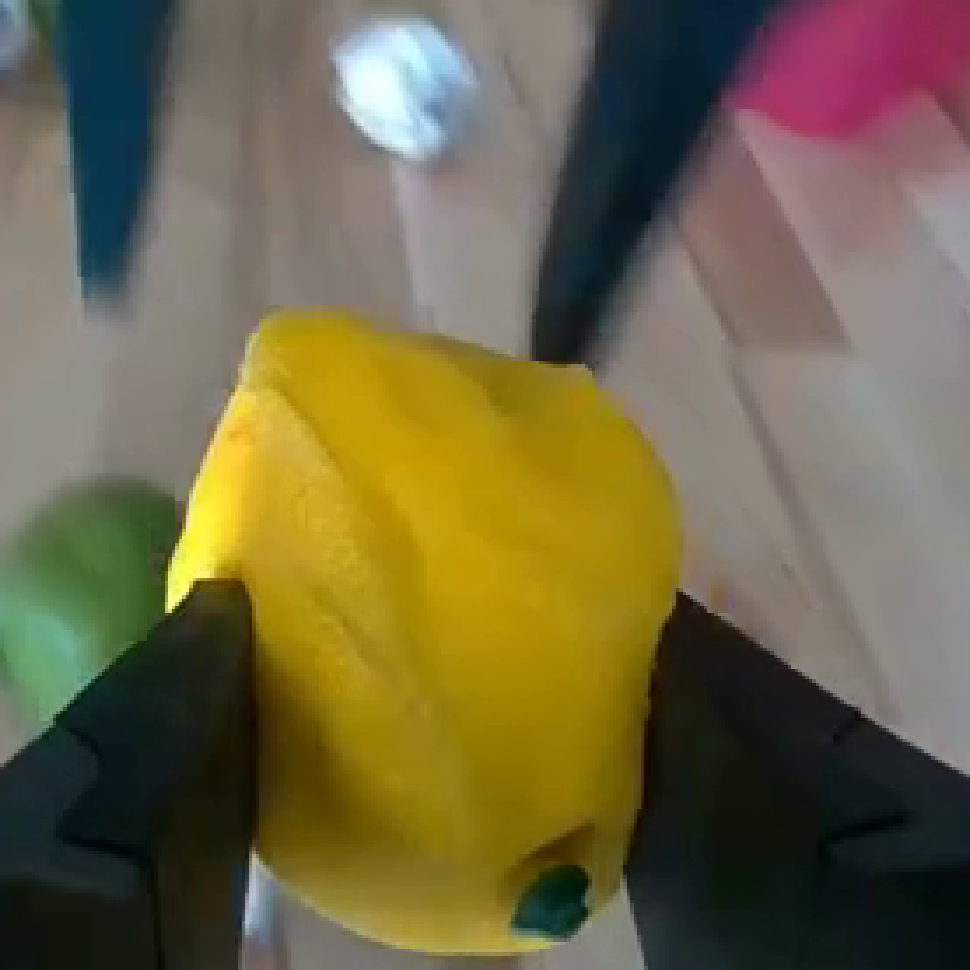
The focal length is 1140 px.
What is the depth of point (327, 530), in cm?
9.4
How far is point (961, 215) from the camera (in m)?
0.385
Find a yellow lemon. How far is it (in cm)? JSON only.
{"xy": [442, 642], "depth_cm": 8.9}
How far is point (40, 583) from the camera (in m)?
0.211
